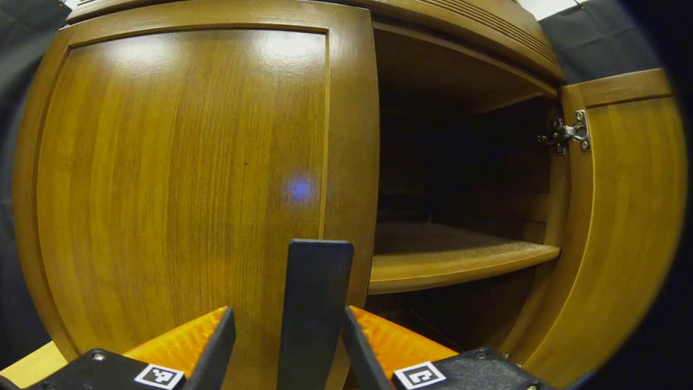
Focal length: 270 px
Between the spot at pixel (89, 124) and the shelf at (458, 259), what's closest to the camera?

The spot at pixel (89, 124).

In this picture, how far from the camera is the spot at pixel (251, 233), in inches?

5.7 in.

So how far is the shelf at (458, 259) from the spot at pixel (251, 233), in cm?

19.6 cm.

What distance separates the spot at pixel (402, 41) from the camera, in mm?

189 mm.

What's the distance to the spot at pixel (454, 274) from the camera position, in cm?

20.2 cm.

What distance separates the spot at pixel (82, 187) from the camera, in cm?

10.5 cm.

